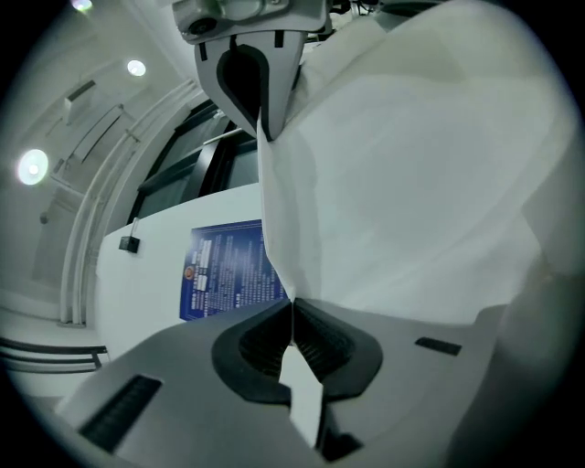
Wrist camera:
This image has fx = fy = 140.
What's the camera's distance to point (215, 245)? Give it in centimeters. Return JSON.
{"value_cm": 37.6}
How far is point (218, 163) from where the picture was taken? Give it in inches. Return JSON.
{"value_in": 42.7}
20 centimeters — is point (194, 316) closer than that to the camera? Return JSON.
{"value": false}
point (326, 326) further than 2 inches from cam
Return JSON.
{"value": true}
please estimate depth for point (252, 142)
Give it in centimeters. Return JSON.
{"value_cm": 120.1}
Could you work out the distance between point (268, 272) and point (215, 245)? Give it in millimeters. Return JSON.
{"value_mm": 191}
